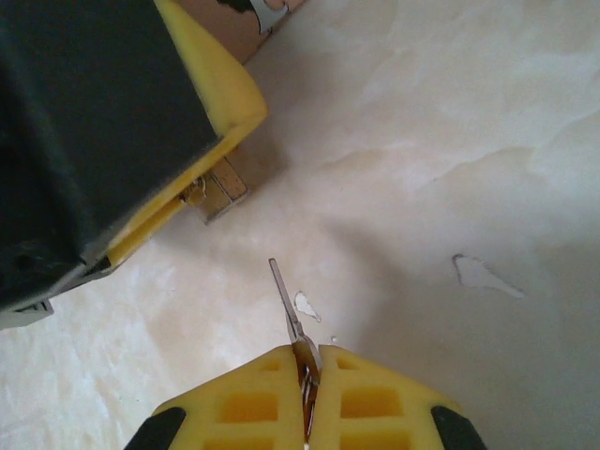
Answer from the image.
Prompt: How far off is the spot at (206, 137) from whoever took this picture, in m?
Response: Approximately 0.082 m.

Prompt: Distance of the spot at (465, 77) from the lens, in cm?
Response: It's about 9.3 cm away.

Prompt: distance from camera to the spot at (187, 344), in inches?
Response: Roughly 5.9 in.

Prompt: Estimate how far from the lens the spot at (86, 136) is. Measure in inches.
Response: Approximately 2.7 in.

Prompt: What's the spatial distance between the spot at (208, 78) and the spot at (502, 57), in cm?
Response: About 7.0 cm, straight-line.

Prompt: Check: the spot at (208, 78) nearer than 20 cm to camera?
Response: yes

